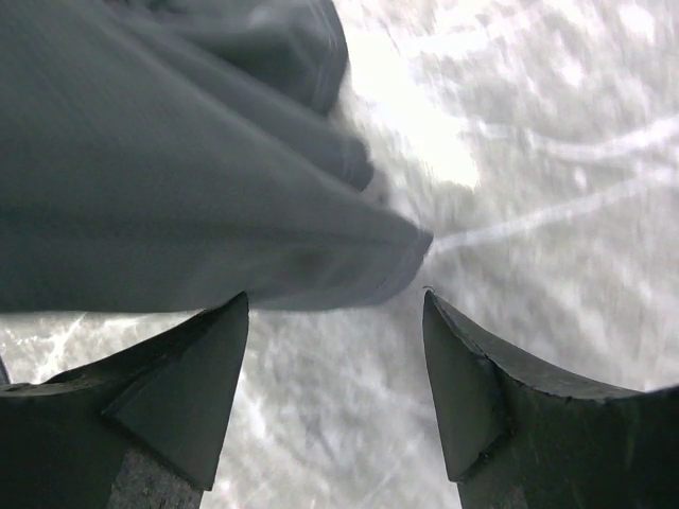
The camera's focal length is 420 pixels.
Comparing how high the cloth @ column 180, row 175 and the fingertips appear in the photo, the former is higher.
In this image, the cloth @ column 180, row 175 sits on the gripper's left.
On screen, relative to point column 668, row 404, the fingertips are higher.
